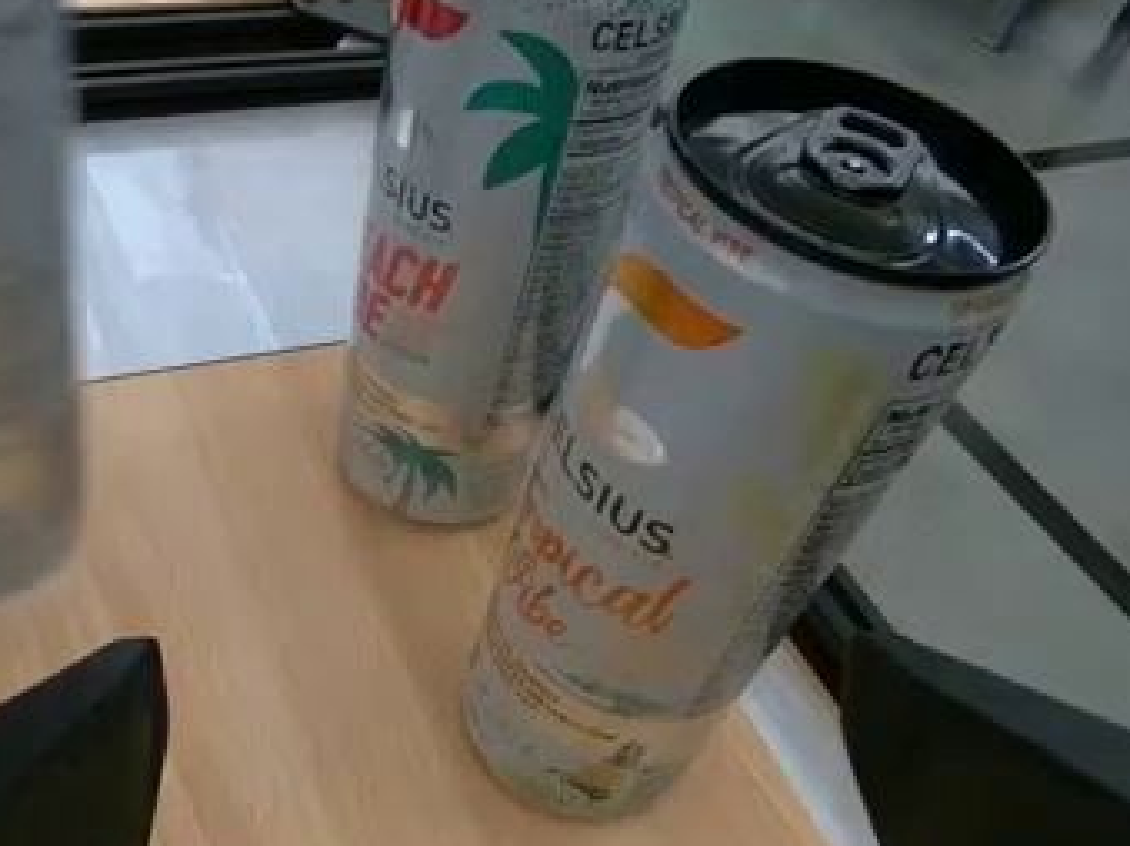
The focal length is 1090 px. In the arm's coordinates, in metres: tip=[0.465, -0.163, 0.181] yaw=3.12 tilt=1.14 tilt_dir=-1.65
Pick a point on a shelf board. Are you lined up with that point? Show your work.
Shelf board: at (311, 794)
Going straight down, the gripper lands: below the image
Error right in the image: about -0.016 m
Error up in the image: about 0.066 m
Image right, in the arm's axes = (cos(yaw), sin(yaw)) = (cos(3.12), sin(3.12)) = (-1.000, 0.022)
Image up, in the arm's axes = (-sin(yaw), cos(yaw)) = (-0.022, -1.000)
Move = error right * image right + error up * image up = -0.016 * (-1.000, 0.022) + 0.066 * (-0.022, -1.000) = (0.015, -0.066) m
Target = tip + move = (0.465, -0.163) + (0.015, -0.066) = (0.480, -0.229) m
Length of the move = sqrt(0.015^2 + (-0.066)^2) = 0.068 m
Lined up (within 0.02 m)? 0.068 >= 0.02, so no
